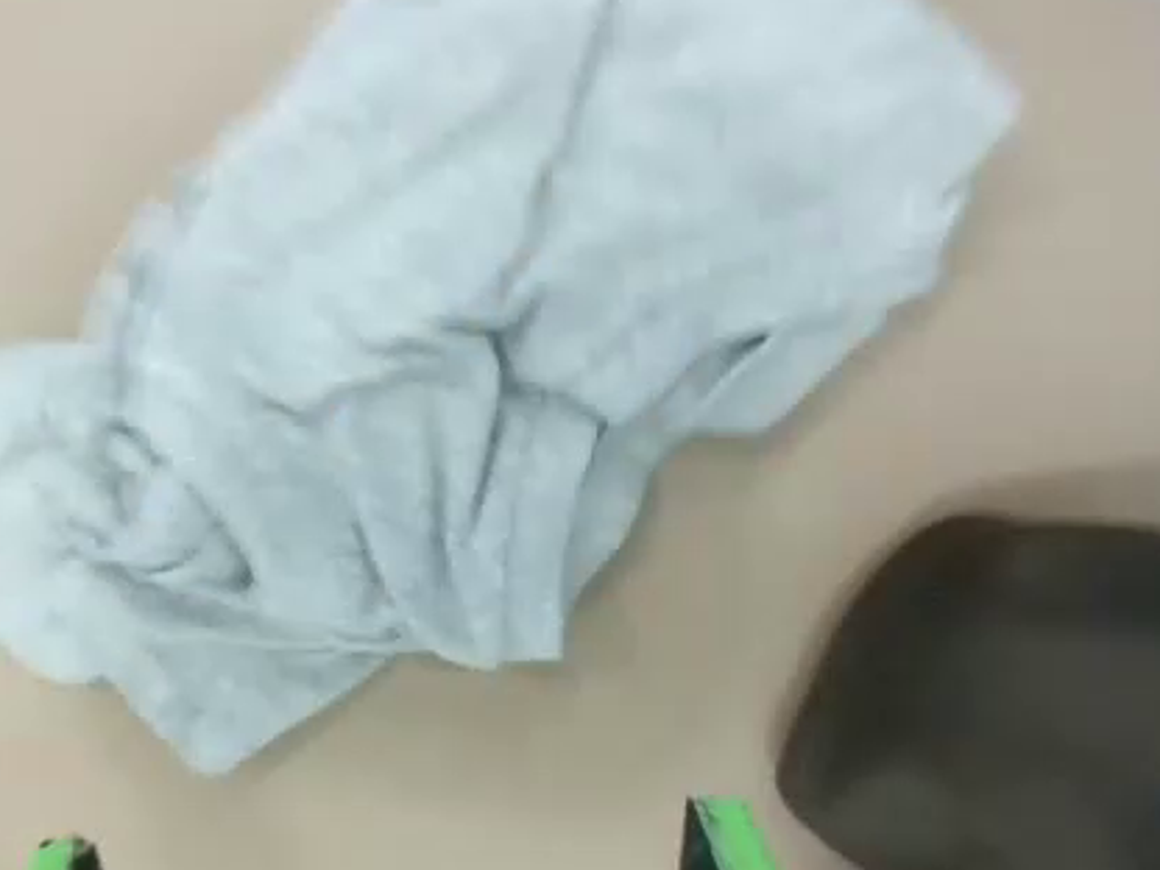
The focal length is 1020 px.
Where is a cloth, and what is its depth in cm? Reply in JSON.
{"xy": [603, 168], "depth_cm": 25.7}
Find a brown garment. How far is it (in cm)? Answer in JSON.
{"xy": [1063, 729], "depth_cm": 22.3}
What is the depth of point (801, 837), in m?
0.354
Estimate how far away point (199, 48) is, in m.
0.277
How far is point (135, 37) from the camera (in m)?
0.276
